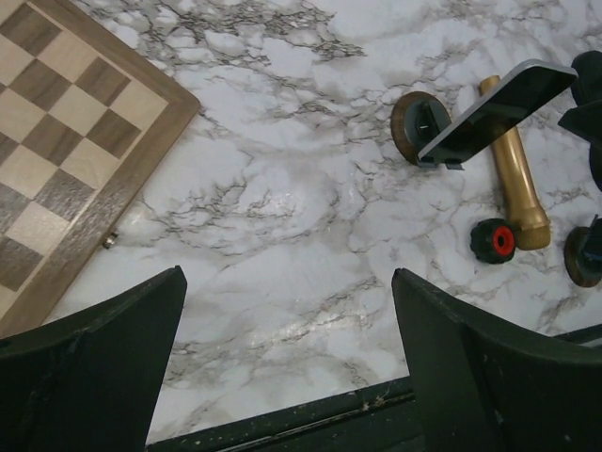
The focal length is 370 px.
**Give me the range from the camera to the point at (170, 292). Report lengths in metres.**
0.134 metres

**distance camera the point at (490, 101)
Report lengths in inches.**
12.9 inches

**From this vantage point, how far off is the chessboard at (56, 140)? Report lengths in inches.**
11.1 inches

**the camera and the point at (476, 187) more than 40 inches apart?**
no

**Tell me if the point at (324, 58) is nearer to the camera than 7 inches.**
no

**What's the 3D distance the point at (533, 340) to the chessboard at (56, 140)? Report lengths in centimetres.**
32.7 centimetres

